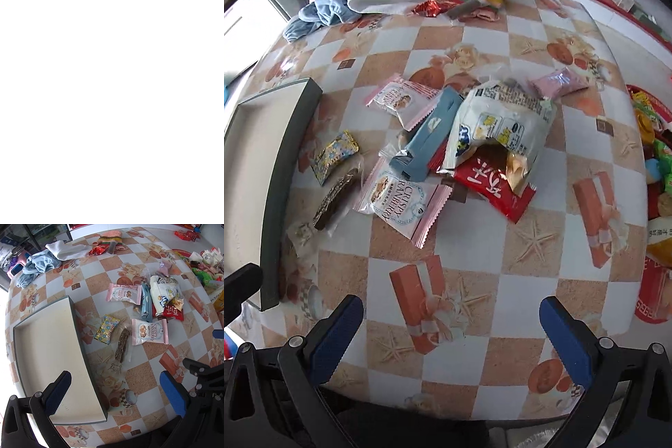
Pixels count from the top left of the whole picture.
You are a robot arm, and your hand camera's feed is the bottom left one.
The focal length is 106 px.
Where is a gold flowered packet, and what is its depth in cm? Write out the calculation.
Pixel: (106, 331)
Endpoints: (100, 341), (113, 316)
Span in the image = sqrt((113 - 100)**2 + (341 - 316)**2) = 28 px
Actual span ~ 6.1 cm
Distance = focal length * actual span / span in the image = 106 * 6.1 / 28 = 23.1 cm
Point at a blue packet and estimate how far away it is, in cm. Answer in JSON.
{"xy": [146, 305], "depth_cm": 21.7}
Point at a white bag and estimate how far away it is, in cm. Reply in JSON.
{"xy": [165, 290], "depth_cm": 19.1}
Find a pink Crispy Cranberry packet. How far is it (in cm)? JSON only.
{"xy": [149, 331], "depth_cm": 21.1}
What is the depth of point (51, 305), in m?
0.210
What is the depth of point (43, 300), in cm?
24.4
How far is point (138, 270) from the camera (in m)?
0.254
